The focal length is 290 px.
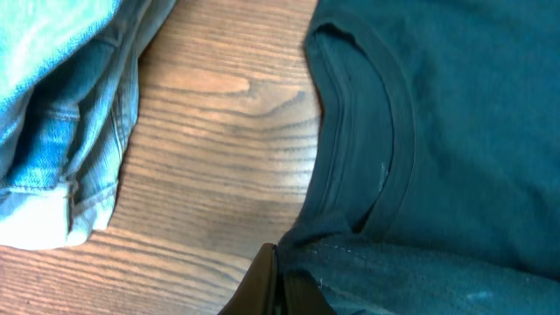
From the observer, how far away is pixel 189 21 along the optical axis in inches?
8.09

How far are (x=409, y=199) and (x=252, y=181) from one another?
10.6 centimetres

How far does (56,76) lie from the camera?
125mm

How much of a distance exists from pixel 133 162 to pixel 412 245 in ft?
0.652

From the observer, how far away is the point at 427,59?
7.65 inches

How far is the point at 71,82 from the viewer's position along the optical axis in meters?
0.129

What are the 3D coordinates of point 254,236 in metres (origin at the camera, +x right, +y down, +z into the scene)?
(-0.018, 0.053, 0.194)

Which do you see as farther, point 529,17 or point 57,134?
point 529,17

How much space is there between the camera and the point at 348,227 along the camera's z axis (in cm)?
18.7

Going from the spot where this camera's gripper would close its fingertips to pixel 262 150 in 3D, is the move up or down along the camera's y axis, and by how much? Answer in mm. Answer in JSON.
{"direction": "up", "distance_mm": 39}

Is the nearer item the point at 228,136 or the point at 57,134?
the point at 57,134

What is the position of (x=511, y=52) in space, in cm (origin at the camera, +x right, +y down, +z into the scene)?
(15.9, -7.2, 19.3)

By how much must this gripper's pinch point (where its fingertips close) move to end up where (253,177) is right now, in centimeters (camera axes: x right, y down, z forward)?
(-1.8, -2.1, 10.1)

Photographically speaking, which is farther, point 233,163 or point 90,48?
point 233,163

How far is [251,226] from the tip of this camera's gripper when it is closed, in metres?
0.102

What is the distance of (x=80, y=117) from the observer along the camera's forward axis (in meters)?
0.142

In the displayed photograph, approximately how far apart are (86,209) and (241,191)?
0.097 meters

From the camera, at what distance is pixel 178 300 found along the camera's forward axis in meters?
0.192

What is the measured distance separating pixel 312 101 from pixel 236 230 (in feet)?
0.339

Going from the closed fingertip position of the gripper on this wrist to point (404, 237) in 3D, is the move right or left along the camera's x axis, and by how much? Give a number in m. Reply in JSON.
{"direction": "right", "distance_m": 0.083}

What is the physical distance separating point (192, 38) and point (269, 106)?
7.6 cm

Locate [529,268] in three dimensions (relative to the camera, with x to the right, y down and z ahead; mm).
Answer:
(161, 71, 182)

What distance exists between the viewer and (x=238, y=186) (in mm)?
196

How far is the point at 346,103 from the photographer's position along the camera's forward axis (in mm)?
190

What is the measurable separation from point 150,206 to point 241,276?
7.9 centimetres
